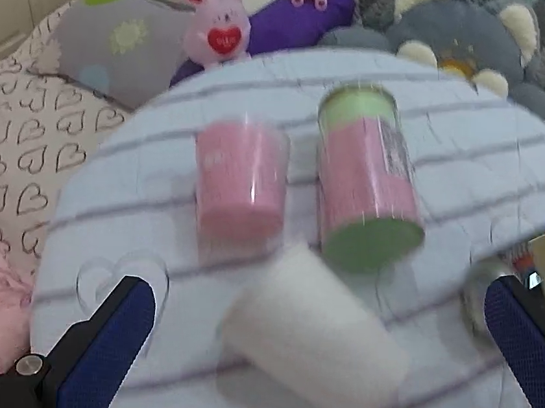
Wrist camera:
1. With y pointing up, when moving the mouse from the pink cup at x=241, y=157 to the white paper cup at x=298, y=324, is the vertical offset negative or positive?
negative
2. If this photo were rotated 180 degrees, which would then sit nearer the bottom edge, the pink cup at x=241, y=157 or the white paper cup at x=298, y=324?
the pink cup
